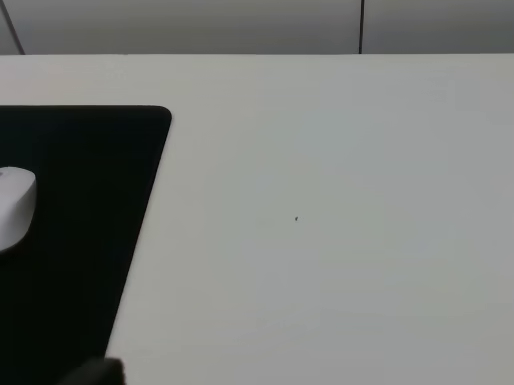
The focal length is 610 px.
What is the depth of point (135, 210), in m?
0.50
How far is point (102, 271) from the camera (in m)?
0.46
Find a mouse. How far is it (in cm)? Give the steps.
Pixel: (15, 208)
Edges: (18, 168), (18, 242)
Apparent size = 242 - 168 = 74 px
Physical size ~ 6.1 cm
Depth = focal length * physical size / apparent size = 610 * 6.1 / 74 = 50.3 cm
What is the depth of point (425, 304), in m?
0.44
